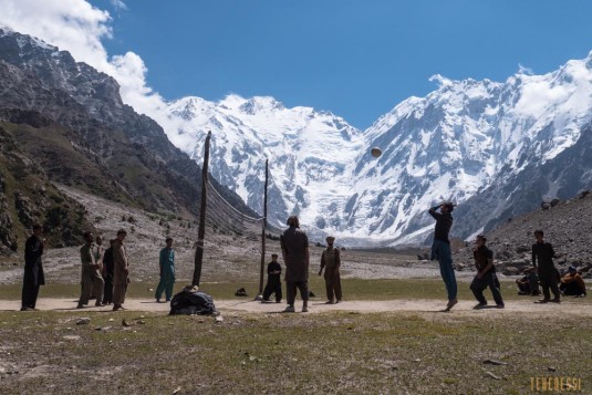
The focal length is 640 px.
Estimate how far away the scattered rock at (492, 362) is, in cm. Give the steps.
Edges: (482, 361), (506, 363)
Real span: about 39.5 cm
Apparent span = sqrt((506 - 482)^2 + (363 - 361)^2) = 24 px
Depth = focal length * real span / apparent span = 640 * 39.5 / 24 = 1053.3 cm
